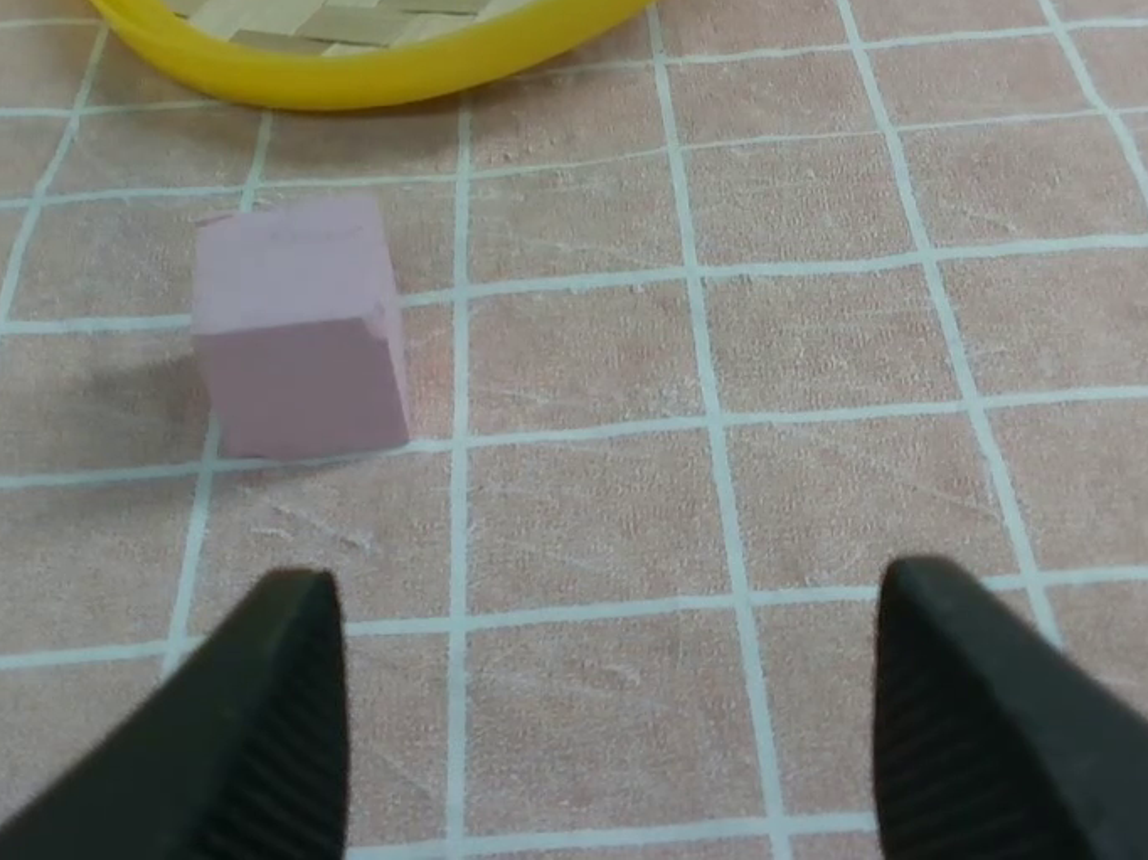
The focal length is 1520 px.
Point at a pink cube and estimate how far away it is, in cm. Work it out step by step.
Position in the image: (297, 327)
Edge pixels: (282, 209), (313, 454)
Span in the image = sqrt((313 - 282)^2 + (454 - 209)^2) = 247 px
Real span ≈ 4.7 cm
Depth = focal length * real span / span in the image = 1520 * 4.7 / 247 = 28.9 cm
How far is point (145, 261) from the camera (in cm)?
33.5
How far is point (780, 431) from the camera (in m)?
0.29
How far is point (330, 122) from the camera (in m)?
0.37
